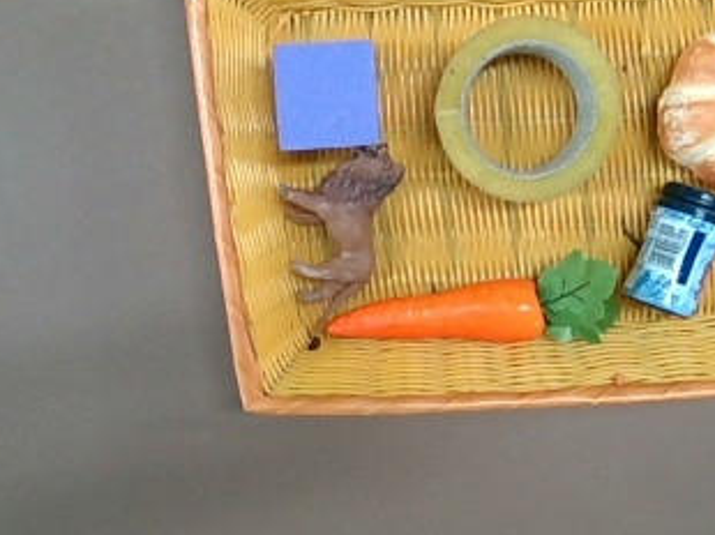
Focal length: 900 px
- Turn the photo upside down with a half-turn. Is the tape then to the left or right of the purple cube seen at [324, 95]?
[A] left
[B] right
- A
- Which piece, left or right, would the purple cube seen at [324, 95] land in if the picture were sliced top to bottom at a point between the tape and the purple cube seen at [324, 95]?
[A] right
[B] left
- B
